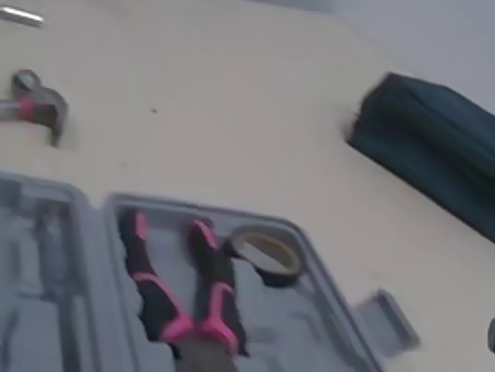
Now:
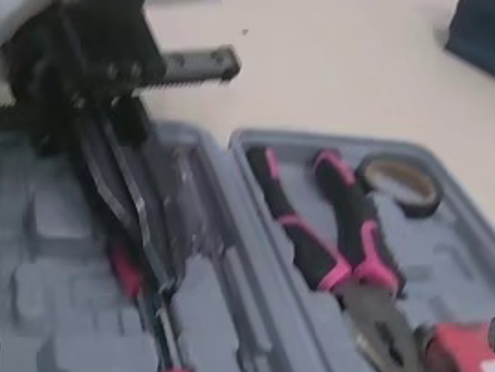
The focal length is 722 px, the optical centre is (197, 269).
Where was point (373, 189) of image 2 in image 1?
[237, 256]
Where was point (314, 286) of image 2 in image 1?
[153, 337]
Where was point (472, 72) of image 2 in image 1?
[367, 164]
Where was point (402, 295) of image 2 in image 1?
[244, 353]
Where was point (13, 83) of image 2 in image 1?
moved
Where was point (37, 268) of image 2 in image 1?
out of view
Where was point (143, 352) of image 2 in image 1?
out of view
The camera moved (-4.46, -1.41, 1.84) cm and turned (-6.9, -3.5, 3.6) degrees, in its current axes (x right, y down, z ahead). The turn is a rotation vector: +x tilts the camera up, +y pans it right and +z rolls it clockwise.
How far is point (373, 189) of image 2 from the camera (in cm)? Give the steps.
Same point in image 1: (237, 256)
Lens distortion: small
Without the rotation = (237, 256) rotated by (6.9, 3.5, -3.6) degrees = (278, 164)
Shift in x = 278 - 373 = -95 px
Pixels from centre = 278 - 197 = 81 px
Depth = (focal length * move right - pixels from centre * move ahead) / shift = (722 * (-4.46) - 81 * 1.84) / (-95) = (-3220.12 - 149.04) / (-95) = -3369.16 / (-95) = 35.5 cm
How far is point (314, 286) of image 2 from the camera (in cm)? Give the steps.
Same point in image 1: (153, 337)
Lens distortion: small
Without the rotation = (153, 337) rotated by (6.9, 3.5, -3.6) degrees = (199, 251)
Shift in x = 199 - 314 = -115 px
Pixels from centre = 199 - 197 = 2 px
Depth = (focal length * move right - pixels from centre * move ahead) / shift = (722 * (-4.46) - 2 * 1.84) / (-115) = (-3220.12 - 3.68) / (-115) = -3223.8 / (-115) = 28.0 cm
